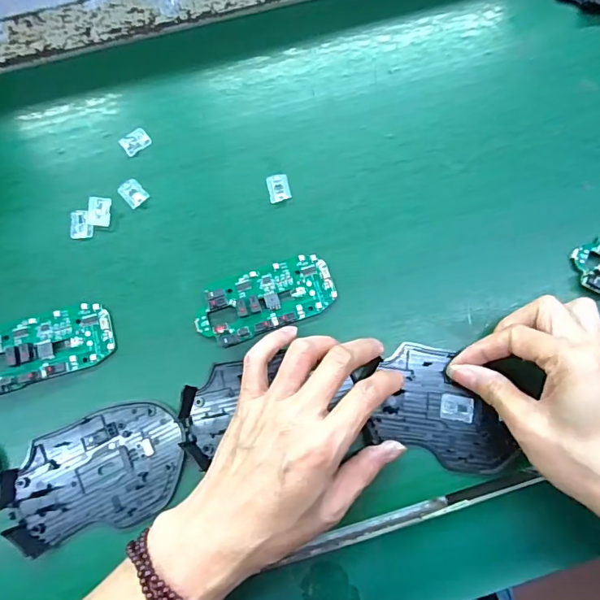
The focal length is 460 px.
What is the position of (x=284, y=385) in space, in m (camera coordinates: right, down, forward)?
(-0.009, 0.050, 0.268)

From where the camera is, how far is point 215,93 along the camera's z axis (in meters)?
0.363

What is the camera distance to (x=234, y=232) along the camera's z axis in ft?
1.133

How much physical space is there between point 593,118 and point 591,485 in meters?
0.275

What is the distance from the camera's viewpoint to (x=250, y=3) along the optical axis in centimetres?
38.1

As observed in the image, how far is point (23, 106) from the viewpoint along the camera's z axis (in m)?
0.360

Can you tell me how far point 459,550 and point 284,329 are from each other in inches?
7.03

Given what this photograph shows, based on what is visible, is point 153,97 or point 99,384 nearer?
point 99,384

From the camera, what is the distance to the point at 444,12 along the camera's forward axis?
1.237 ft

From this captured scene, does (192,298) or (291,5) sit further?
(291,5)

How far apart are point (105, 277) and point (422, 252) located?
0.230 m

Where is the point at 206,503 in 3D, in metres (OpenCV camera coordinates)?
(-0.050, 0.110, 0.251)

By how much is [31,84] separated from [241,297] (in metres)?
0.240

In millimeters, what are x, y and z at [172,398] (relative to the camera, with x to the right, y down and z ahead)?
(-85, 66, 310)

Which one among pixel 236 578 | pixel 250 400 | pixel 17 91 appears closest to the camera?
pixel 236 578

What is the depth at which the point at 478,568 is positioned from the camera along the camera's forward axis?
0.954ft

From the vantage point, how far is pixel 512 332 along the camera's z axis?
0.281 m

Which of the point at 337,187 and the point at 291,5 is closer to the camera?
the point at 337,187

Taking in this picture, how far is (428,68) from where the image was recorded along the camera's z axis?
368 millimetres

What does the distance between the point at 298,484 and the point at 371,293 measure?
5.66 inches

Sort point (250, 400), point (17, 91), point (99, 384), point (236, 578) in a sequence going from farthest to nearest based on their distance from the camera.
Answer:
point (17, 91) → point (99, 384) → point (250, 400) → point (236, 578)

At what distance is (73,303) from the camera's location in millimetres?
328

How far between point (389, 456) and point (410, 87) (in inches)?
10.90
